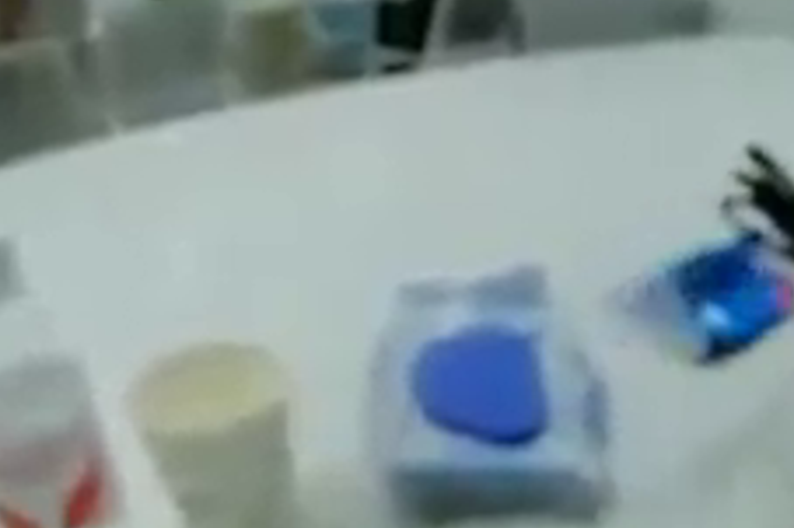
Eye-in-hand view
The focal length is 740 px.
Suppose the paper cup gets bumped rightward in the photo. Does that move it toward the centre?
yes
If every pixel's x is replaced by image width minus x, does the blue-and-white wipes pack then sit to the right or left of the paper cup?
left
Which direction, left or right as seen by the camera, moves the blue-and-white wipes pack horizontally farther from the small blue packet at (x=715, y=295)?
left
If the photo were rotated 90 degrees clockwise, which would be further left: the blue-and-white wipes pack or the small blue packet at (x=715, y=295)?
the blue-and-white wipes pack
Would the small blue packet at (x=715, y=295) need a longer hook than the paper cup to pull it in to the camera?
yes
